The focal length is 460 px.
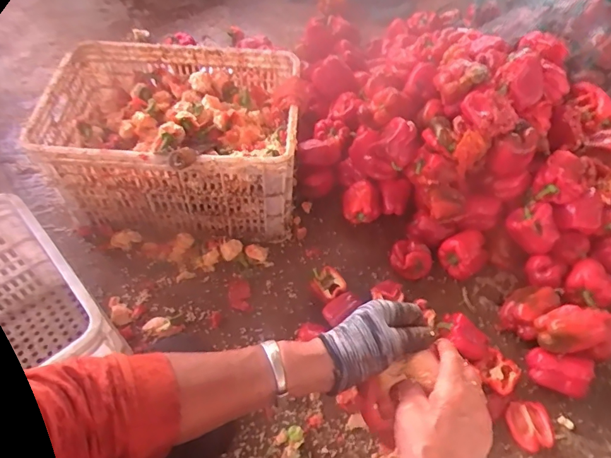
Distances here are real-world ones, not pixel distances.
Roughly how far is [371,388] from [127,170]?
0.67m

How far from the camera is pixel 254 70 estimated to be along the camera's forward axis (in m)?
1.11

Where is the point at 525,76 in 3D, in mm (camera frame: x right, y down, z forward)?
(526, -366, 1109)

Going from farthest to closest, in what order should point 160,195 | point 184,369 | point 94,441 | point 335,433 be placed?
point 160,195 → point 335,433 → point 184,369 → point 94,441

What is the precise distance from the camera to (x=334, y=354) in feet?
1.40

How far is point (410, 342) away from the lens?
464 mm

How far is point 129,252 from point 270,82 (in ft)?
1.71

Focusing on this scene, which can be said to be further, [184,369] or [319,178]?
[319,178]

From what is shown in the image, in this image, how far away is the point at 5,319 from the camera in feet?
3.02

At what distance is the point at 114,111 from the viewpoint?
101.4 cm

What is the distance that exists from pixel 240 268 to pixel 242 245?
2.11 inches

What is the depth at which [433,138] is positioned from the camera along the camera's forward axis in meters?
1.06

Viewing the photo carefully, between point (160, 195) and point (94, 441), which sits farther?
point (160, 195)

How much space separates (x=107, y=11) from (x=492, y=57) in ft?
3.77

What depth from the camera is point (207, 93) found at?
1037mm

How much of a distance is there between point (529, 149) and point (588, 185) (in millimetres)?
193

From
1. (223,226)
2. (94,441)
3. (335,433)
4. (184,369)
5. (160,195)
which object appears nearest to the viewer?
(94,441)

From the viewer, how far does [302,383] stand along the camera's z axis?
1.389 feet

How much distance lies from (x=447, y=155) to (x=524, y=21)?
71.4 cm

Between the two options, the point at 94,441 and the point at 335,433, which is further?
the point at 335,433

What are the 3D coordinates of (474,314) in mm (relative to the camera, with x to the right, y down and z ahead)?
(381, 193, 1047)

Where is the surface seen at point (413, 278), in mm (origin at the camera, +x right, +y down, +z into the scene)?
(247, 114, 1064)

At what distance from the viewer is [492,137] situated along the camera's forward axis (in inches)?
39.54
